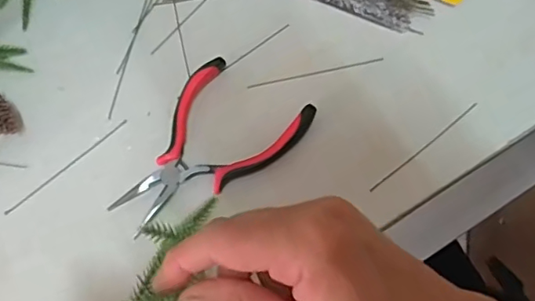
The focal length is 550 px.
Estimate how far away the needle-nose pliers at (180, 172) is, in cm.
36.6
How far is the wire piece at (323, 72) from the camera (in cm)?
39.7
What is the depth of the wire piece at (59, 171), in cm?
37.4
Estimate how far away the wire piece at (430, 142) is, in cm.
36.8
